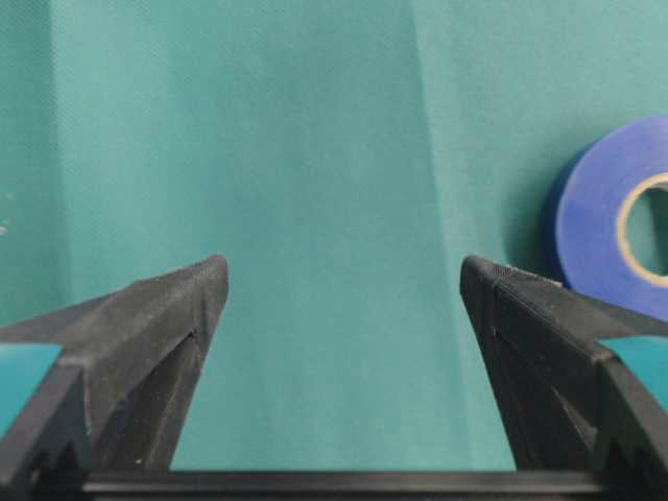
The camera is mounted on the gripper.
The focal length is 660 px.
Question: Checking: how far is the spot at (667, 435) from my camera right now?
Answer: From the viewpoint of this photo, the spot at (667, 435) is 8.4 centimetres away.

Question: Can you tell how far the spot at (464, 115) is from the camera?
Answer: Along the camera's viewing axis, the spot at (464, 115) is 23.2 centimetres out.

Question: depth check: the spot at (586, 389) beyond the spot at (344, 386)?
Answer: No.

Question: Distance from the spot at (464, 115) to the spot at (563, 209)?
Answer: The distance of the spot at (563, 209) from the spot at (464, 115) is about 4.8 centimetres.

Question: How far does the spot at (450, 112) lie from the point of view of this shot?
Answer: From the lens, the spot at (450, 112) is about 23.2 centimetres away.

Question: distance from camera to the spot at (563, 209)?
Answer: The camera depth at the spot at (563, 209) is 21.3 centimetres.

